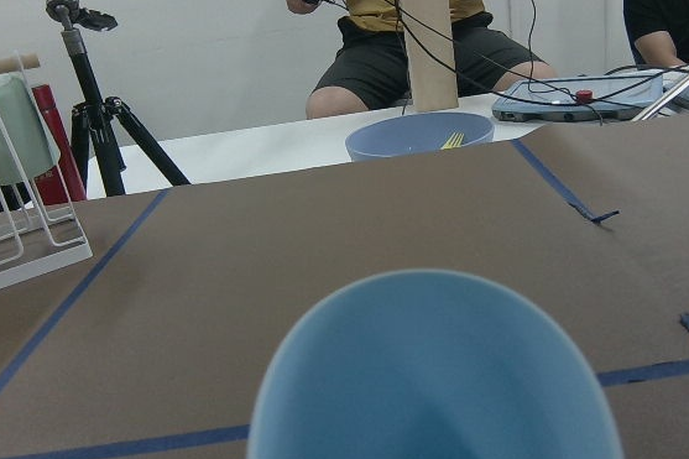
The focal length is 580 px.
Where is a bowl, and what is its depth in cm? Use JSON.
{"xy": [407, 134], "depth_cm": 83.4}
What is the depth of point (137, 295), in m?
0.431
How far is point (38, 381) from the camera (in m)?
0.347
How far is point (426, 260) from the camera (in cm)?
42.2
